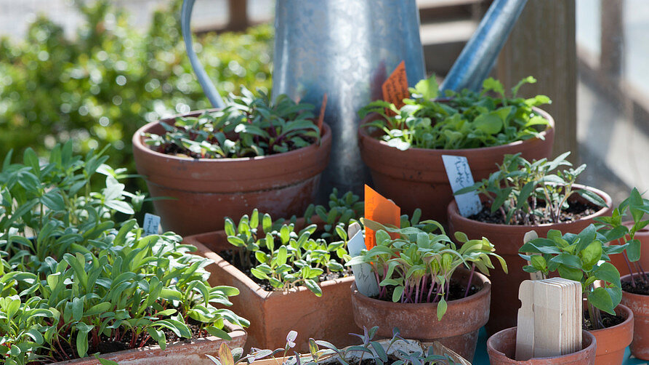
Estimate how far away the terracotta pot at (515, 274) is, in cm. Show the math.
Opposite edges: (446, 211), (612, 210)
True span across the view ≈ 14.4 cm
Apparent span = √((612 − 446)² + (211 − 210)²) = 166 px
Focal length ≈ 2150 px
Depth = focal length × true span ÷ apparent span = 2150 × 14.4 ÷ 166 = 186.5 cm
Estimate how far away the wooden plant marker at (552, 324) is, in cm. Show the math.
Opposite edges: (548, 278), (548, 357)
True span across the view ≈ 6.3 cm
Apparent span = 357 − 278 = 79 px
Depth = focal length × true span ÷ apparent span = 2150 × 6.3 ÷ 79 = 171.5 cm
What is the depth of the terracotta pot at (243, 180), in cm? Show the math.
Opposite edges: (133, 155), (329, 156)
True span across the view ≈ 18.4 cm
Apparent span = √((329 − 133)² + (156 − 155)²) = 196 px
Depth = focal length × true span ÷ apparent span = 2150 × 18.4 ÷ 196 = 201.8 cm
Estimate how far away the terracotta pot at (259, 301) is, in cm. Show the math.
Opposite edges: (184, 240), (351, 298)
True span across the view ≈ 15.3 cm
Apparent span = √((351 − 184)² + (298 − 240)²) = 177 px
Depth = focal length × true span ÷ apparent span = 2150 × 15.3 ÷ 177 = 185.8 cm
